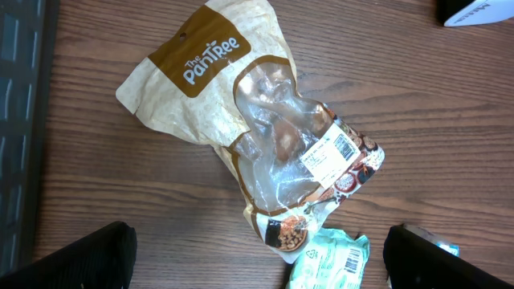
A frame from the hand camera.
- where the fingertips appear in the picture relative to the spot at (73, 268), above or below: above
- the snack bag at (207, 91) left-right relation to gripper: left
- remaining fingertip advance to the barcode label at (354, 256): 11.7 cm
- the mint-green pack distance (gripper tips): 19.8 cm
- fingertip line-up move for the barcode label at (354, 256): right 9.9 cm / down 14.6 cm
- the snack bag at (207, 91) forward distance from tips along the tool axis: 12.6 cm
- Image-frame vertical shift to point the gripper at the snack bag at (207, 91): up
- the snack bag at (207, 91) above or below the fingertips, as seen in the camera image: above
